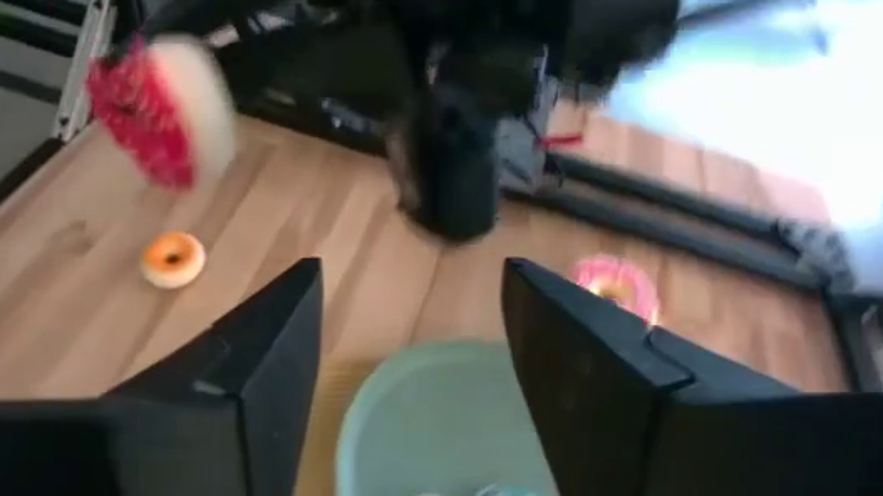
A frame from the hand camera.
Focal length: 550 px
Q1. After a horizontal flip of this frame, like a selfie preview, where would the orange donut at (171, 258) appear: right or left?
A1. right

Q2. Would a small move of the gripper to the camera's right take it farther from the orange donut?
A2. yes

